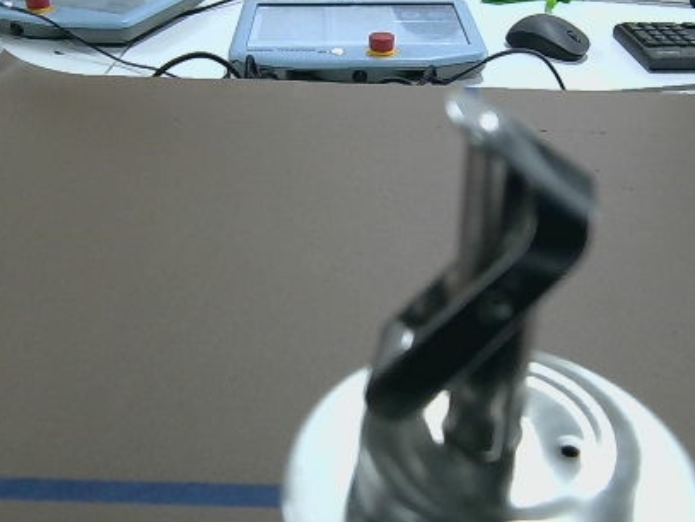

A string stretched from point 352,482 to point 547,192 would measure 6 centimetres.
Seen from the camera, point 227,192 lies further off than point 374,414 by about 37 centimetres.
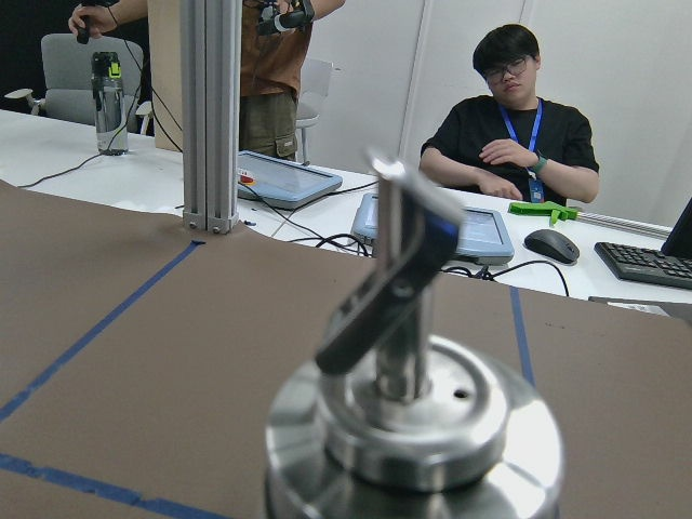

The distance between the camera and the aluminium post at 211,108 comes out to 58 centimetres.
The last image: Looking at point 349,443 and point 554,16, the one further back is point 554,16.
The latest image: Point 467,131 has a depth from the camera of 165 centimetres.
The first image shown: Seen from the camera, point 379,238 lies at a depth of 44 centimetres.
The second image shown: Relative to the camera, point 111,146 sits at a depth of 122 centimetres.
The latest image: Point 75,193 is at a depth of 100 centimetres.
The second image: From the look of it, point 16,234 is 60 centimetres from the camera.
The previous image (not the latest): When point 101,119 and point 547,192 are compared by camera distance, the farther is point 101,119.
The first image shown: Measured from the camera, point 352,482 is 12 centimetres away.
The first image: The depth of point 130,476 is 31 centimetres.
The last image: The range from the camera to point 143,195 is 103 centimetres.
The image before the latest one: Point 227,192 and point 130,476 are 21 centimetres apart.
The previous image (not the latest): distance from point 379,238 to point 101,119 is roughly 25 centimetres
